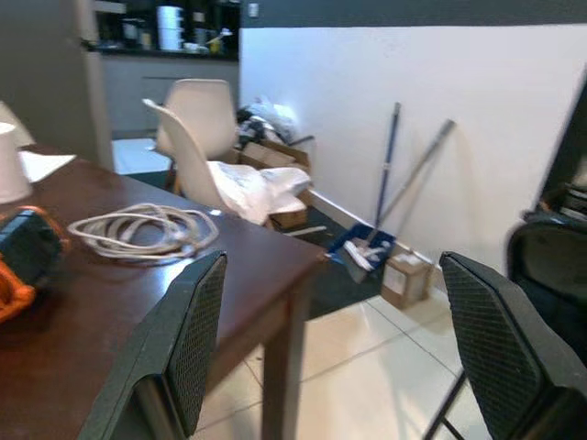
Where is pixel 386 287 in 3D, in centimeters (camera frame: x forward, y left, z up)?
(143.3, -34.8, -28.0)

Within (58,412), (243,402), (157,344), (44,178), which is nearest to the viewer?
(157,344)

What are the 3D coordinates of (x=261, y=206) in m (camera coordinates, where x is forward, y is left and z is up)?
(1.107, 0.105, 0.027)

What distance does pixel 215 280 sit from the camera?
0.095 meters

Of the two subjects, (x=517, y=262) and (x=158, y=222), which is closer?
(x=158, y=222)

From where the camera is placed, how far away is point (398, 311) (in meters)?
1.357

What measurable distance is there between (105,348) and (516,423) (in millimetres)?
325

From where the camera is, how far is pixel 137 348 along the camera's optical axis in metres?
0.070

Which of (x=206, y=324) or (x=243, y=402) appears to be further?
(x=243, y=402)

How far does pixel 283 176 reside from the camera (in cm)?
133.9

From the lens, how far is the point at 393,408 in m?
1.011

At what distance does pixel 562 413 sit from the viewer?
64 millimetres

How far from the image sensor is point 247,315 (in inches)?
14.35

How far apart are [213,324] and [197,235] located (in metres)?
0.407

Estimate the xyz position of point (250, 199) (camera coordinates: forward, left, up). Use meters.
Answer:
(1.110, 0.139, 0.049)

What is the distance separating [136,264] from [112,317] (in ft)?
0.286

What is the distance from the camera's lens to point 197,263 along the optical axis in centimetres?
9.3

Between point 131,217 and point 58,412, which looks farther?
point 131,217

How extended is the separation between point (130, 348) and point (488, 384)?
76 millimetres

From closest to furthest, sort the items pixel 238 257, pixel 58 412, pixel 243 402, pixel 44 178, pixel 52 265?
pixel 58 412, pixel 52 265, pixel 238 257, pixel 44 178, pixel 243 402

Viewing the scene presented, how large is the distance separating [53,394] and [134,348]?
277mm

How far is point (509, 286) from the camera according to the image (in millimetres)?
84
